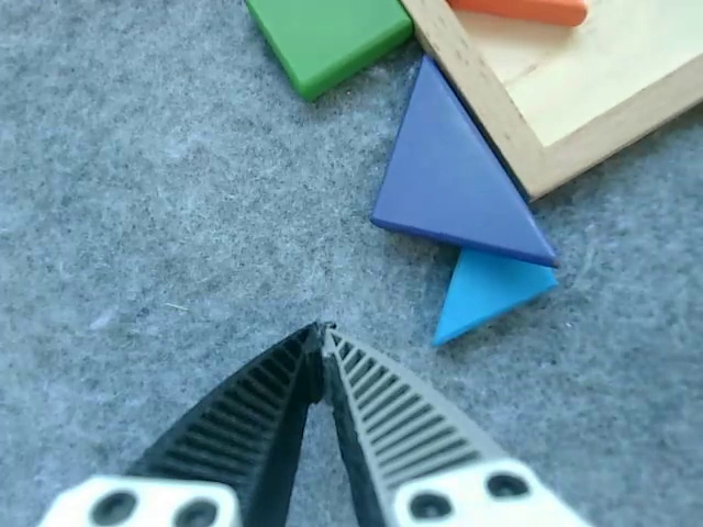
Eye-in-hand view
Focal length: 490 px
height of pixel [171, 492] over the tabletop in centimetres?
6.4cm
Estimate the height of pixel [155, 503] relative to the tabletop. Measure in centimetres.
6.6cm
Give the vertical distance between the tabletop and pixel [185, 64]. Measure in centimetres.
0.0cm
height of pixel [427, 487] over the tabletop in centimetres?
5.8cm
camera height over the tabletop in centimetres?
13.5cm
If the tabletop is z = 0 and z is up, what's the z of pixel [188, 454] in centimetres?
5.3cm
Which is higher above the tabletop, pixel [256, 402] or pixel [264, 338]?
Pixel [256, 402]
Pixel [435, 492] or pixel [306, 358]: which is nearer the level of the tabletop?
Pixel [306, 358]
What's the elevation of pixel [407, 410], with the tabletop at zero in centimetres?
3.9cm
